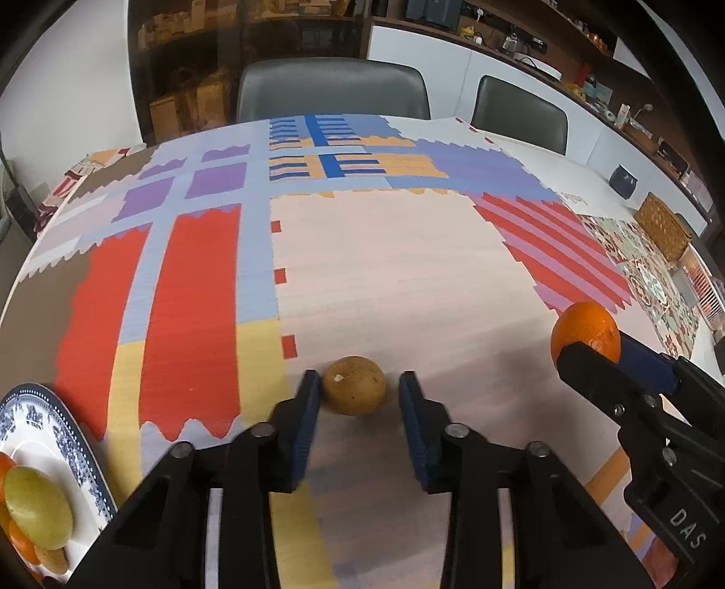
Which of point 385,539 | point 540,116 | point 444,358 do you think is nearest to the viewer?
point 385,539

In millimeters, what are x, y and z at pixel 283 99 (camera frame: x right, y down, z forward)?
(-130, -355, 365)

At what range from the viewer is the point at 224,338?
137mm

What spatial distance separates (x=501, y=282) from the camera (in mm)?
185

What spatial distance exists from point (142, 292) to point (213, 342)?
0.245ft

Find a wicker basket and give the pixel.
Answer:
[664, 224]

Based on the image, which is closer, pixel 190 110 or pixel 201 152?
pixel 201 152

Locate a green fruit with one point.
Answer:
(39,505)

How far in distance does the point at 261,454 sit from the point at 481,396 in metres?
0.11

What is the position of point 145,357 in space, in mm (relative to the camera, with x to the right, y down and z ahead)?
(-121, 28, 122)

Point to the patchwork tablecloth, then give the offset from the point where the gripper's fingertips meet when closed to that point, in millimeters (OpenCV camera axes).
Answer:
[390, 281], offset (19, -51, 41)

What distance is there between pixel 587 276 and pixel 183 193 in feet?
1.34

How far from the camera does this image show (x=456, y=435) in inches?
2.85

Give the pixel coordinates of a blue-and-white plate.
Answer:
(50, 435)

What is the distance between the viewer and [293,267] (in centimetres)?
17.0

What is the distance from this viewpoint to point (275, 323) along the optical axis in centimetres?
14.6

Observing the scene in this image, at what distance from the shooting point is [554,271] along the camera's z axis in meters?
0.20

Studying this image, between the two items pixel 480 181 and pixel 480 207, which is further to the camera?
pixel 480 181

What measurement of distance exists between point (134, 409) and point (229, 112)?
3.725ft

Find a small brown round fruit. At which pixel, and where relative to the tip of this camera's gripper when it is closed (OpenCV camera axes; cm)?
(355, 385), offset (-0.1, -0.5, -2.6)

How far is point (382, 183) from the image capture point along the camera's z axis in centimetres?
24.4

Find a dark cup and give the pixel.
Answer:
(623, 180)

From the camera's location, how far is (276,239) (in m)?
0.18
